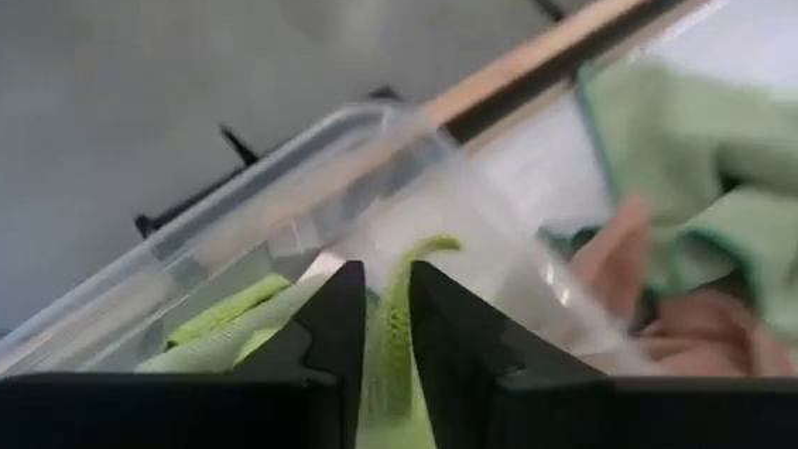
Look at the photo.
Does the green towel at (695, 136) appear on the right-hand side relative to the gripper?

yes

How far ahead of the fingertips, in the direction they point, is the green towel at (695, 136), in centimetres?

23.8 cm

